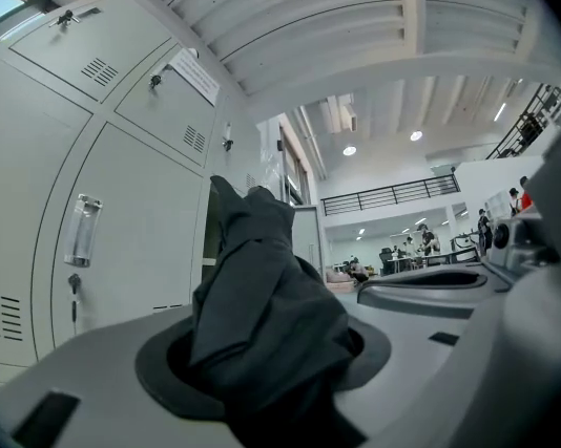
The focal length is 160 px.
The surface at (374, 254) is at a depth of 5.45 m.
The surface at (390, 125) has a depth from the camera of 4.31 m.
Between the surface at (364, 82) and the surface at (343, 279), the one lying at greater depth is the surface at (343, 279).
The z-distance from the camera to the surface at (151, 217) is 0.24 m.
The surface at (378, 204) appears at a camera distance of 5.46 m.
By my estimate, the surface at (179, 300) is 0.27 m from the camera.
Going straight from the surface at (364, 82) to the surface at (179, 300) covers 1.93 m.
